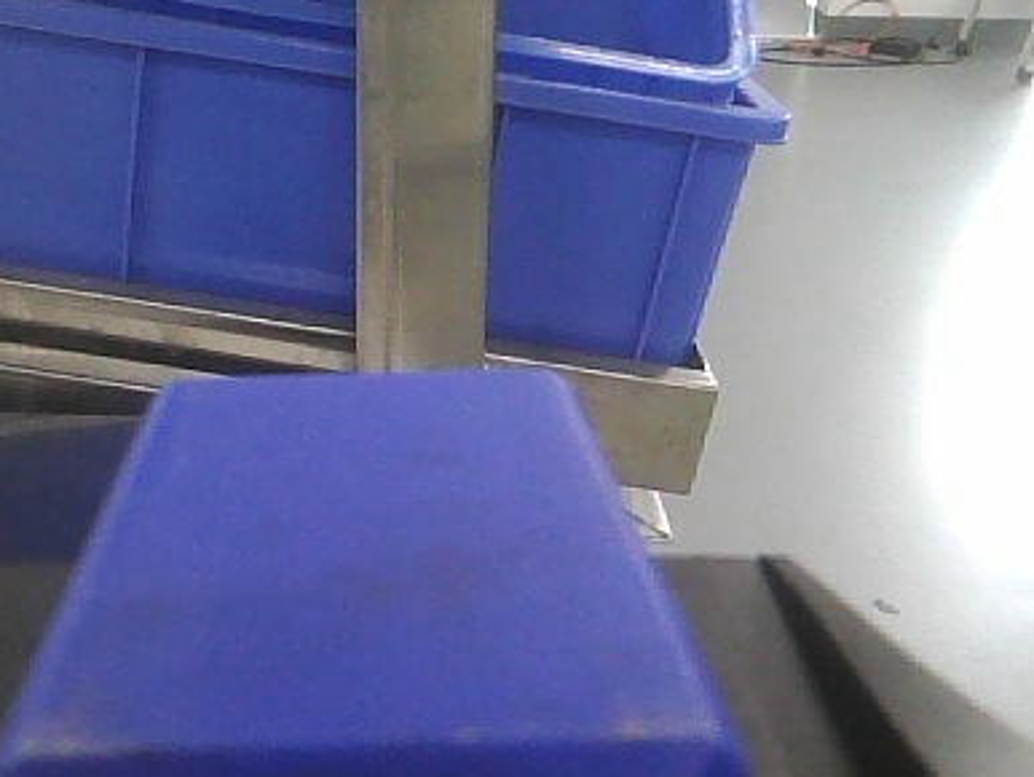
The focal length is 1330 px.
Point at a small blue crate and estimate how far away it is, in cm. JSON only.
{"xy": [111, 143], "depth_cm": 73.6}
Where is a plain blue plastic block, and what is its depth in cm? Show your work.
Position in the image: (373, 708)
Endpoints: (30, 673), (708, 673)
Span in the image = 708 − 30 = 678 px
Physical span ≈ 3.9 cm
Depth = focal length × physical span ÷ span in the image = 1330 × 3.9 ÷ 678 = 7.7 cm
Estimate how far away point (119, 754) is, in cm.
7.1
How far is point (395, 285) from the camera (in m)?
0.684
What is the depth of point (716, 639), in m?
0.098
